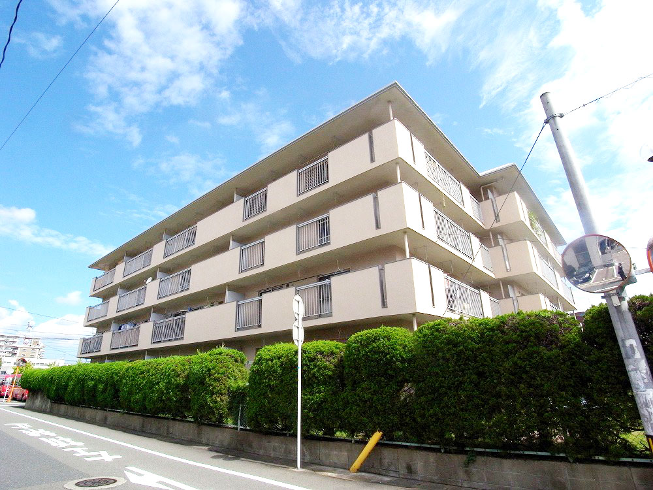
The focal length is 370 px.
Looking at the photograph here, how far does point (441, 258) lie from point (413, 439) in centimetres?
810

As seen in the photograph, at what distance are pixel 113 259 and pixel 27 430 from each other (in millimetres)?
18841

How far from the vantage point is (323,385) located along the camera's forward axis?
738 cm

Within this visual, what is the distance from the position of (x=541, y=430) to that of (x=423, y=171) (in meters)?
9.07

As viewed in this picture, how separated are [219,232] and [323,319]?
8.31m

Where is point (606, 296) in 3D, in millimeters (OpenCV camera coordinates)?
(3088, 572, 4074)

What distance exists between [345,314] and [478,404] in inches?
230

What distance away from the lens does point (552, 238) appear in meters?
24.2

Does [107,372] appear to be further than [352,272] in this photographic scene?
Yes

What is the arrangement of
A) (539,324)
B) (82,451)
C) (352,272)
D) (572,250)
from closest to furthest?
(572,250) → (539,324) → (82,451) → (352,272)

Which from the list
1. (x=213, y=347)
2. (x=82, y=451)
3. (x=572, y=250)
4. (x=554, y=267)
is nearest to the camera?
(x=572, y=250)

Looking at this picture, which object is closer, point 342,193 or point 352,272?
point 352,272

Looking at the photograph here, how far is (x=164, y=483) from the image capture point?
5809mm

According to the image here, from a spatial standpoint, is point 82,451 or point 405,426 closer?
point 405,426

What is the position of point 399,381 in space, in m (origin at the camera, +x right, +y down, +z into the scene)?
(1.26, 2.37, 6.40)

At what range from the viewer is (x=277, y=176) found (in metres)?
16.7

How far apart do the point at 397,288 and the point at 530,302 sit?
27.5ft

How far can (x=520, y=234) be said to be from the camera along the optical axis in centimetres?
1730

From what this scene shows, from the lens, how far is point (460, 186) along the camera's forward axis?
1530 centimetres

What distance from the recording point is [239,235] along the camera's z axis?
17234 mm

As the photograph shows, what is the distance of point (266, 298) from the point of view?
13.7 m

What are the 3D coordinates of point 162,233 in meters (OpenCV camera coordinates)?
(-10.37, -0.72, 23.45)

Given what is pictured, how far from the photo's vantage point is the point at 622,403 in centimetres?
444
